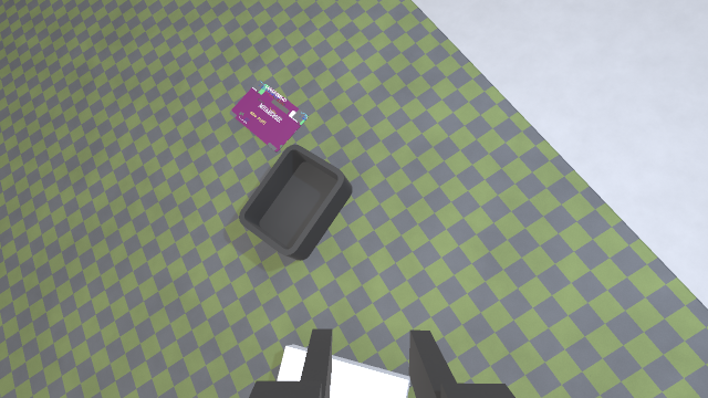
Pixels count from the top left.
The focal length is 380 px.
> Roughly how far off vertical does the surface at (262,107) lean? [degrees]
90
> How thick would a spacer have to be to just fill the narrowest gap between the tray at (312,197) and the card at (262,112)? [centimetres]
2.8
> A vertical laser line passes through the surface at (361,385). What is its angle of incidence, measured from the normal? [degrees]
0
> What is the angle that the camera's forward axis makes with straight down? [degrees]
21
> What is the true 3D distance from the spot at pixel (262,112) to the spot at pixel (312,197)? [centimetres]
12.5
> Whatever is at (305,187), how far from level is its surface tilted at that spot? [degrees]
0
